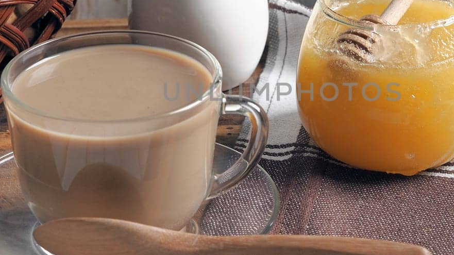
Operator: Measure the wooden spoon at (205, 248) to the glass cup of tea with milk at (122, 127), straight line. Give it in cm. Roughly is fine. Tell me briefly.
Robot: Straight line: 6 cm.
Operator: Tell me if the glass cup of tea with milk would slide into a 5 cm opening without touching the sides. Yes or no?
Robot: No.
